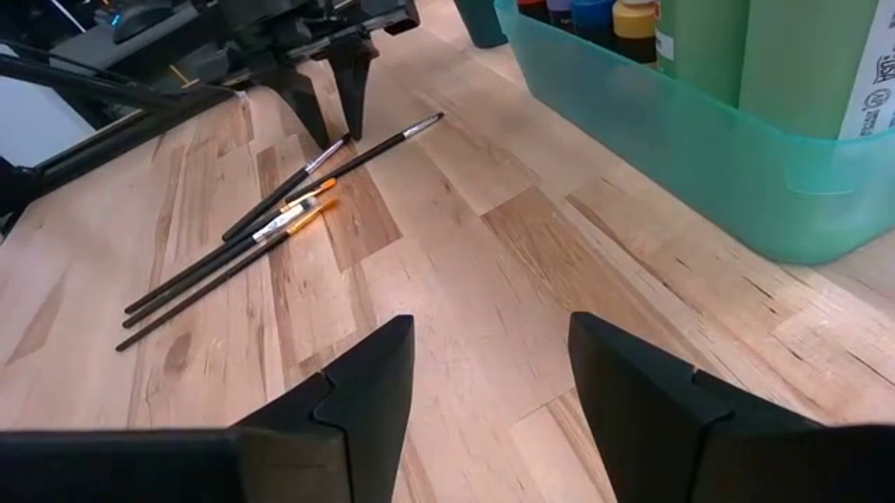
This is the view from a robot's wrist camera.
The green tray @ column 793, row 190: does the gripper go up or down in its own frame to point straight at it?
Up.

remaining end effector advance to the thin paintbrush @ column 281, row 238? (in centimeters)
Approx. 20.4 cm.

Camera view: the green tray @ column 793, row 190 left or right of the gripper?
Right.

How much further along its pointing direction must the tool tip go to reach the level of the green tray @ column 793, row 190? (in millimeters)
Approx. 52 mm.

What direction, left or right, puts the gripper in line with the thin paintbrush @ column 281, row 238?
Left.

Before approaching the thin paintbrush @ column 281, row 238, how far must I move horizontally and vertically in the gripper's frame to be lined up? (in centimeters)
13.4 cm left, 4.7 cm down.

